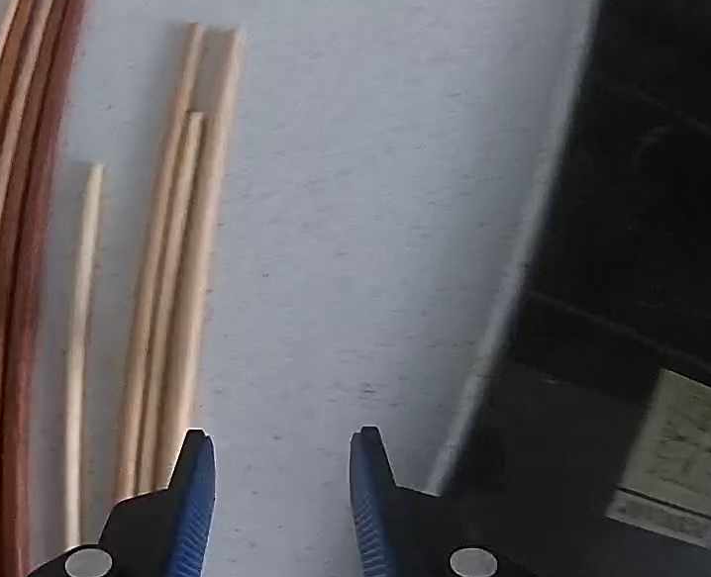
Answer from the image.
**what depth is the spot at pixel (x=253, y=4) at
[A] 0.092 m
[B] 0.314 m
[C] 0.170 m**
C

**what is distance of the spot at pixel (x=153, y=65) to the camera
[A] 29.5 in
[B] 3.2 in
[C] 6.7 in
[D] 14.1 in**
C

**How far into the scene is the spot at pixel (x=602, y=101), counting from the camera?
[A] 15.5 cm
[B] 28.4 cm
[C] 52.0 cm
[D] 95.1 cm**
A

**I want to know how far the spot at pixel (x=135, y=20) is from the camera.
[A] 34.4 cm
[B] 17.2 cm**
B

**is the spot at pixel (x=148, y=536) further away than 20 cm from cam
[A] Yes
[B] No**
B

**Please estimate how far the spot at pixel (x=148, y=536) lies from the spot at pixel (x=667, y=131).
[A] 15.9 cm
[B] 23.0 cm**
A

